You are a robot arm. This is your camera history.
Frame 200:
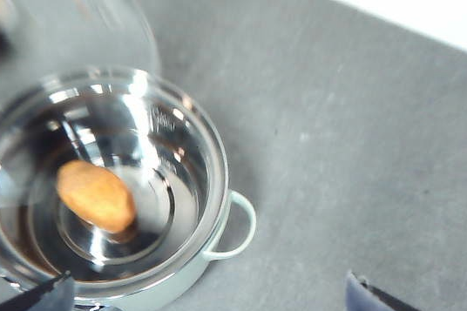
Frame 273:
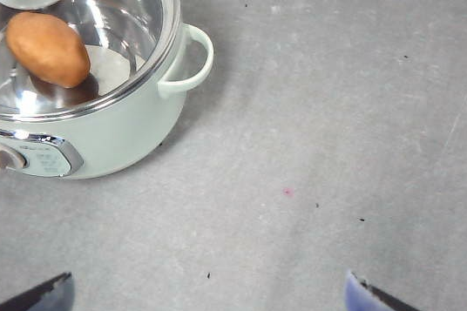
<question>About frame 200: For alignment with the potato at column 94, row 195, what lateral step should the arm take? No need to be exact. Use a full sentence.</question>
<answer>With respect to the gripper tips, the lateral displacement of the potato at column 94, row 195 is 0.12 m left.</answer>
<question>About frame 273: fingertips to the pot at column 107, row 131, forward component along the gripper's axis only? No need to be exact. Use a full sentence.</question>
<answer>The approach depth from the fingertips to the pot at column 107, row 131 is about 0.24 m.</answer>
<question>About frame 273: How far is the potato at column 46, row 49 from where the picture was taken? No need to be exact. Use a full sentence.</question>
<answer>The potato at column 46, row 49 sits 0.37 m from the camera.</answer>
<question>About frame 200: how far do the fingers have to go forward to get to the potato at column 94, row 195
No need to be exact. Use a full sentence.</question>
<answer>Only counting the approach direction, the potato at column 94, row 195 is forward of the fingertip plane by 0.26 m.</answer>
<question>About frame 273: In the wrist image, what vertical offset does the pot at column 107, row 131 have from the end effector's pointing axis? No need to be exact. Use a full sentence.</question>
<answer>According to the wrist camera, the pot at column 107, row 131 sits relative to the claw's center line at 0.01 m up.</answer>
